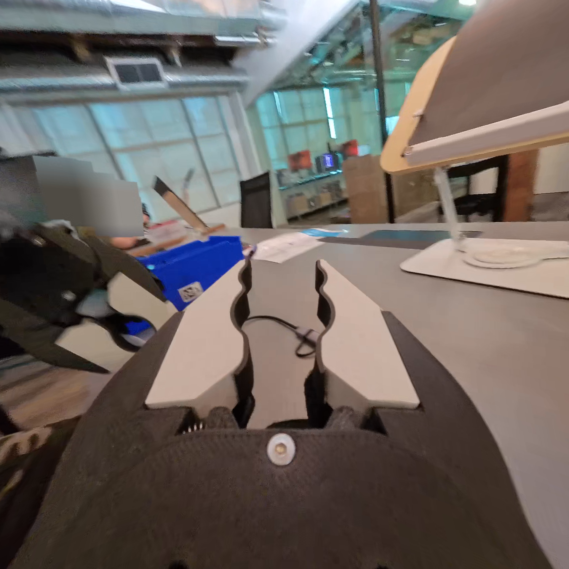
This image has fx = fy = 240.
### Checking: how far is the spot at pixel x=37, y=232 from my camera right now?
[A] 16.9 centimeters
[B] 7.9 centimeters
[A]

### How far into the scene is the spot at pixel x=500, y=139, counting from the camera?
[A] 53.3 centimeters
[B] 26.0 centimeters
[B]

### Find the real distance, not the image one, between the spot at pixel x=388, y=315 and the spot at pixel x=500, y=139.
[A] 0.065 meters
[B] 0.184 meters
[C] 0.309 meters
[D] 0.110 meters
[C]

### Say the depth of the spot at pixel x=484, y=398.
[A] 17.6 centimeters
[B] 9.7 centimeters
[A]

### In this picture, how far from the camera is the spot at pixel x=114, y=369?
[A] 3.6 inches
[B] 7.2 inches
[B]

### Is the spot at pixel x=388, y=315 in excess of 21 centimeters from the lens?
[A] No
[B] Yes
[A]

